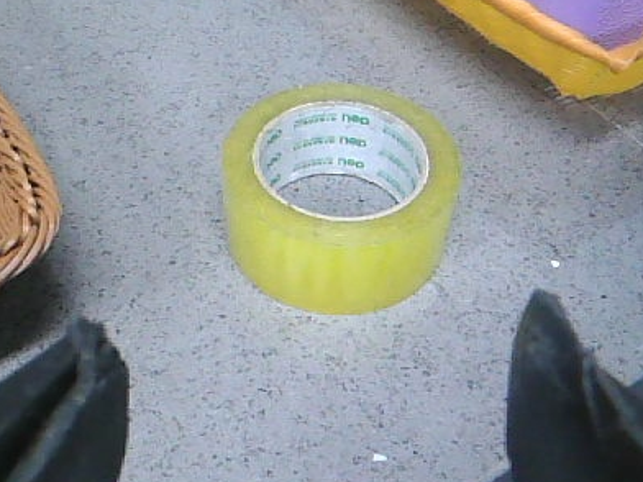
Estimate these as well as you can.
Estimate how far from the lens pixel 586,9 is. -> Its depth is about 447 millimetres.
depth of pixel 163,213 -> It's 407 millimetres away.
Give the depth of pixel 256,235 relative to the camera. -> Its depth is about 352 millimetres.
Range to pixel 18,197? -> About 319 millimetres.
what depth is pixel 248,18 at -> Estimated at 524 millimetres.
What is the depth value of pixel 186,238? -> The camera is 397 millimetres from pixel 186,238.
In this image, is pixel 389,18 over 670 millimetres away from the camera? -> No
